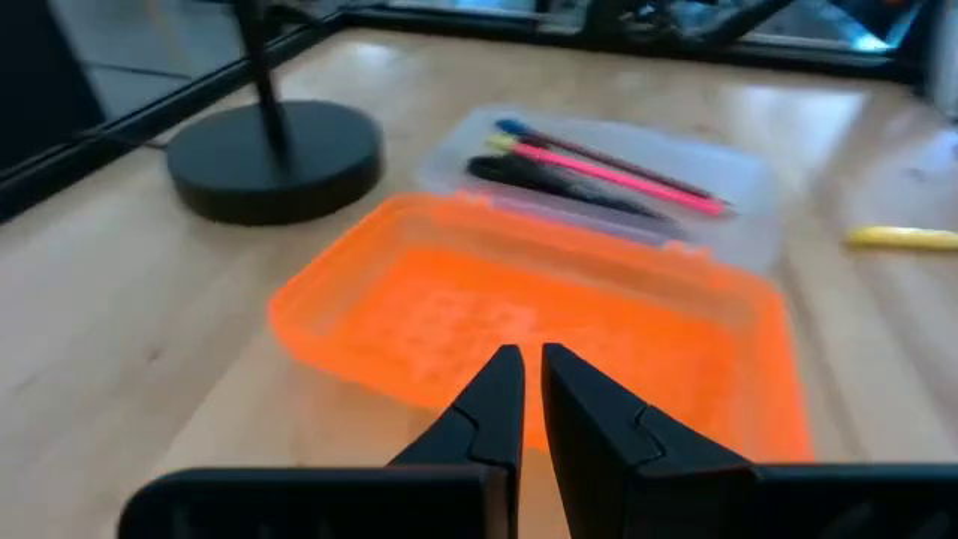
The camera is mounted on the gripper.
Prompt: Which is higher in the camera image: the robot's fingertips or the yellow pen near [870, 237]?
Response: the yellow pen near [870, 237]

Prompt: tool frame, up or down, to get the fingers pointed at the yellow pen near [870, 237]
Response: down

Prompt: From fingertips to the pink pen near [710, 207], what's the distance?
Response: 28.3 cm

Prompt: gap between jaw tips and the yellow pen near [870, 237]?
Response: 33.0 cm

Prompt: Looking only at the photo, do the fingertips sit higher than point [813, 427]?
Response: yes

